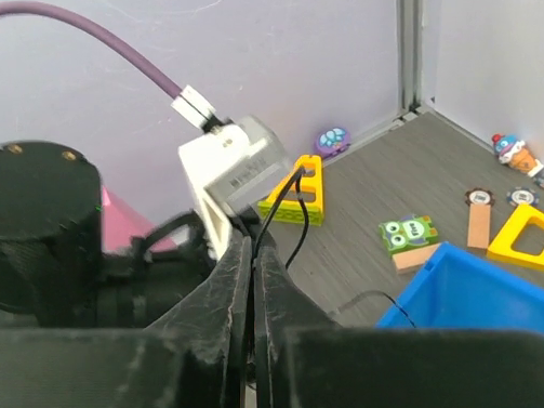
Q1. Point (148, 91) further away than point (155, 298)?
A1. yes

Q2. Depth of point (505, 310) from the viewer? (in centimeters) No need to be exact.
A2. It's 48 cm away.

Q3. Distance of point (215, 178) from the lens? (in centimeters) No need to be exact.
A3. It's 21 cm away.

Q4. Please report the distance between the lens and point (147, 22). (in centimeters) No need to be exact.
A4. Its depth is about 58 cm.

